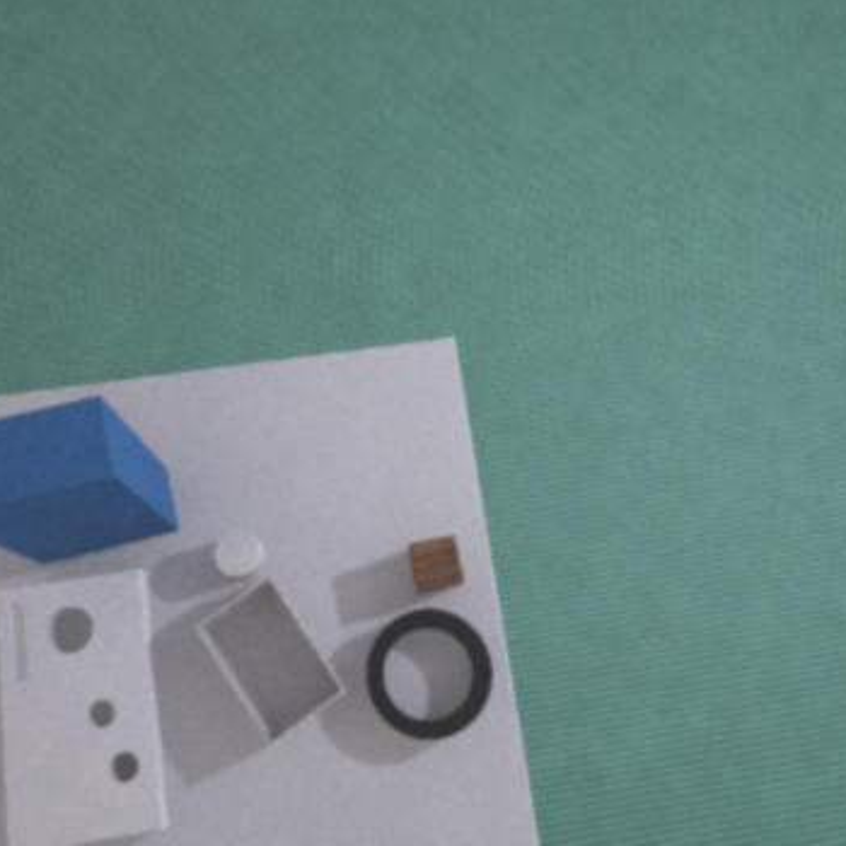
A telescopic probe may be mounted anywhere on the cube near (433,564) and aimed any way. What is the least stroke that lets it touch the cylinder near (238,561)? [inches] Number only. 5.0
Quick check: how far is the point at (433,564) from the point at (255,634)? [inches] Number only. 6.5
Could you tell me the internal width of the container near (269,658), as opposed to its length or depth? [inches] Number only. 2.7
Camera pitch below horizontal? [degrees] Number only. 75
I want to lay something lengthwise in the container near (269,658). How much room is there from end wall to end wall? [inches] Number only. 4.3
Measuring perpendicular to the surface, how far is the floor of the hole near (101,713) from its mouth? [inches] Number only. 0.8
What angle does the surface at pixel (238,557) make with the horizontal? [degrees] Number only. 1
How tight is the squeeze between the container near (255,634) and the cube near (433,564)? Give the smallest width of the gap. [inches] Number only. 3.8
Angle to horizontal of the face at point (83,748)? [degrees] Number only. 0
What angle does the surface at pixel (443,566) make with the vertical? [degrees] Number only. 90
